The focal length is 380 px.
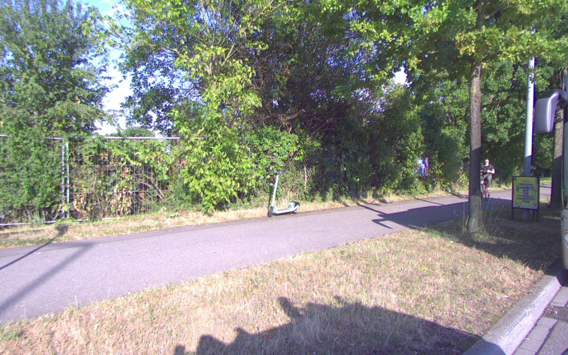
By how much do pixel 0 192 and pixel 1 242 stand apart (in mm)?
2246

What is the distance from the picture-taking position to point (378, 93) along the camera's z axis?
14542 mm

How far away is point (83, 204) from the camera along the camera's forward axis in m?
8.45

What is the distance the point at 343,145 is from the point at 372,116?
257 centimetres

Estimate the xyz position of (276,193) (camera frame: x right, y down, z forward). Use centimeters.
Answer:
(-21, 38, 961)

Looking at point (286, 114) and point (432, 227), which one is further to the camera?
point (286, 114)

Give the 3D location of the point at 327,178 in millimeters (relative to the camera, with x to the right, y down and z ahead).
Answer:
(1448, 32, 12873)

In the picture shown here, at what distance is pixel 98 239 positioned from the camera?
631 cm

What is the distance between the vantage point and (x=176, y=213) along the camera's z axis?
325 inches

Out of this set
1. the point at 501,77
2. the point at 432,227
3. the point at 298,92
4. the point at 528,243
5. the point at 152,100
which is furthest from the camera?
the point at 501,77

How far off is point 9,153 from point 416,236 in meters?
8.48

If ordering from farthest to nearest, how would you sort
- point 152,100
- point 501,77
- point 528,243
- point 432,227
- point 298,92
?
point 501,77 > point 298,92 > point 152,100 > point 432,227 > point 528,243

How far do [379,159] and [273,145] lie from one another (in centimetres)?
587

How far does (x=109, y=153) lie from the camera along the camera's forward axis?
360 inches

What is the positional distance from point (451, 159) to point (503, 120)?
7260 millimetres

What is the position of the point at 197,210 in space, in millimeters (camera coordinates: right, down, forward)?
(-2029, 741, 8852)

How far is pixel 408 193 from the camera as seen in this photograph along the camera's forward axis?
16616mm

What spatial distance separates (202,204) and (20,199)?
3786 mm

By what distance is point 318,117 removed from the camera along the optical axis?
12.0m

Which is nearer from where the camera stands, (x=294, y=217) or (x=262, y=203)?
(x=294, y=217)

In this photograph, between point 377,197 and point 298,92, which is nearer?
point 298,92

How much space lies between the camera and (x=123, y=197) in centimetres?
896

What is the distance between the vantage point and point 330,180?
42.2ft
